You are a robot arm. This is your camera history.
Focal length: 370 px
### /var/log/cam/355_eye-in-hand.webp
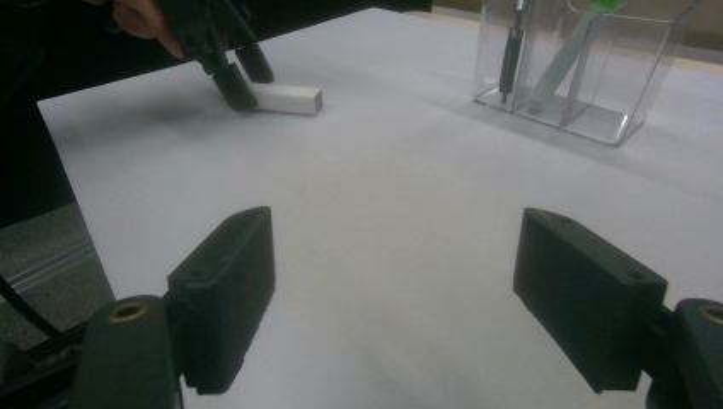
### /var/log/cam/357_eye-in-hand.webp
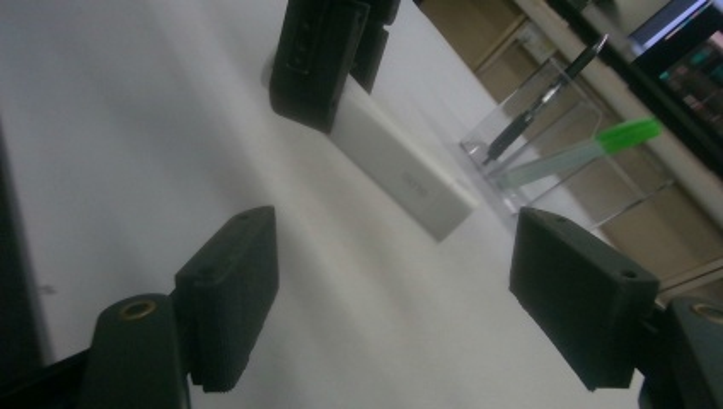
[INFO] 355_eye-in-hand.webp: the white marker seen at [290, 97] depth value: 0.335 m
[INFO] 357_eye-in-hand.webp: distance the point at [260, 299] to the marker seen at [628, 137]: 0.316 m
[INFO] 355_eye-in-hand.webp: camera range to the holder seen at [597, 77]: 0.252 m
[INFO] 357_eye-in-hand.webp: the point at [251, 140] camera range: 0.190 m
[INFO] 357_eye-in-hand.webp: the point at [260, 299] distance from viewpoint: 0.088 m
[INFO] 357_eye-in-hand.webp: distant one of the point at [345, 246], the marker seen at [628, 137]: the marker seen at [628, 137]
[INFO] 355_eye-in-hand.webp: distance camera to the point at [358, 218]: 0.230 m
